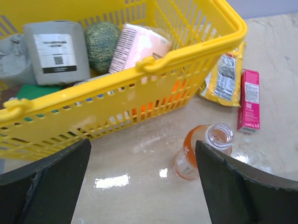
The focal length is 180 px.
Distance from the claw tips to the green ball near (103, 41) is estimated at 32.0 cm.
Measured along the approach axis, the fingertips are short of the pink-and-white wrapped pack near (140, 46) by 24.4 cm.
The forward offset of the white label near (56, 51) from the gripper's fingertips along the gripper's axis is 22.5 cm.
To reach the white label near (56, 51), the hand has to go left.
